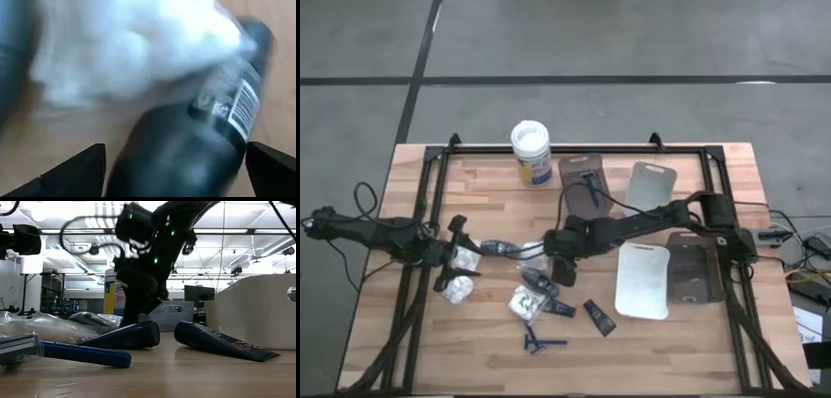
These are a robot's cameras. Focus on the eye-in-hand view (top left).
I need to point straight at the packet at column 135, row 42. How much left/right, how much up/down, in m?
Left 0.019 metres / up 0.045 metres.
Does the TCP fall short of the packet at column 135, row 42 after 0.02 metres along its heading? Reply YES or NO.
NO.
